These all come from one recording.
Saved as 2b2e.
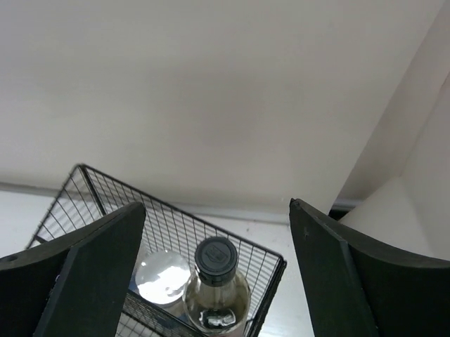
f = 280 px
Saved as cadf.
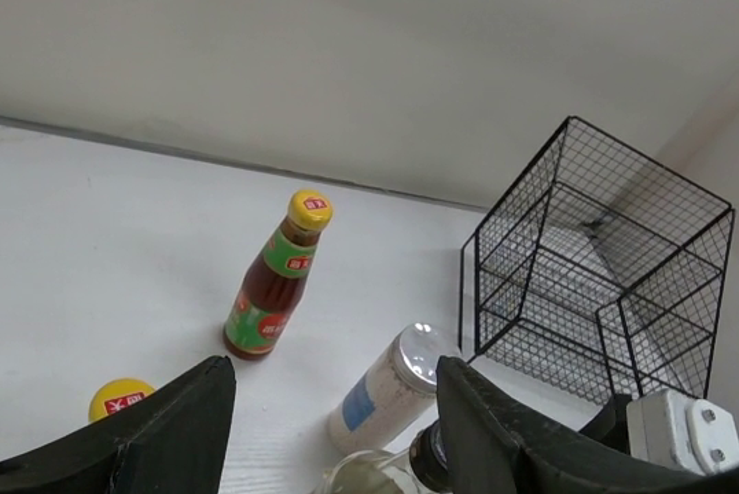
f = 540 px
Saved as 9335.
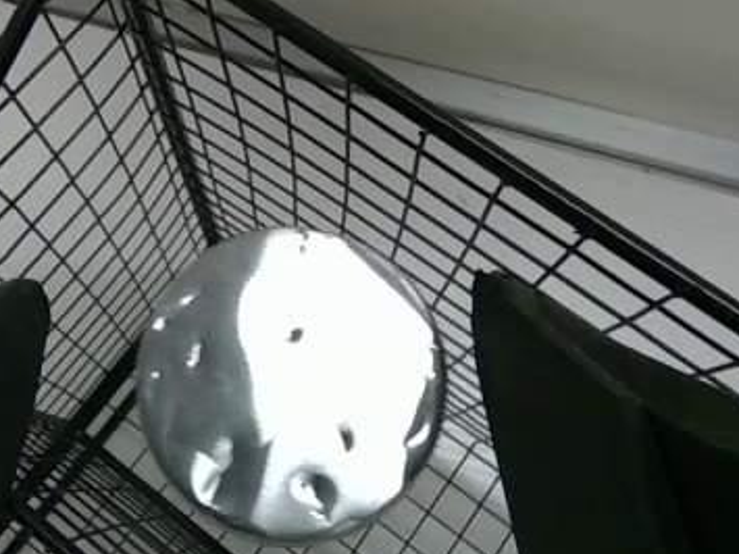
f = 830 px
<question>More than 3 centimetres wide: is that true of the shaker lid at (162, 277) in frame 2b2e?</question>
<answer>Yes.</answer>
